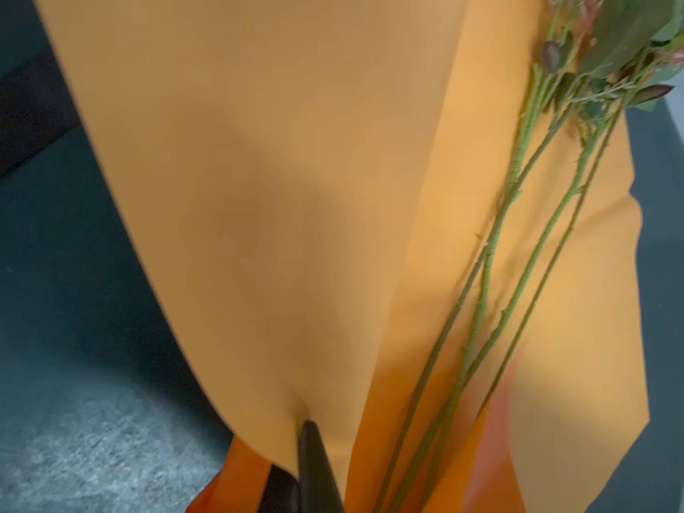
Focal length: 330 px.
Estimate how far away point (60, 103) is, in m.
0.129
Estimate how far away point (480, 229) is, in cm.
24.5
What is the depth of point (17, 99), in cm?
12.2
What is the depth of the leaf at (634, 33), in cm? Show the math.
Actual size ~ 2.7 cm
Opposite edges: (619, 18), (645, 44)
Size in the image = sqrt((645 - 619)**2 + (44 - 18)**2) = 37 px
Depth = focal length * actual size / size in the image = 330 * 2.7 / 37 = 24.1 cm
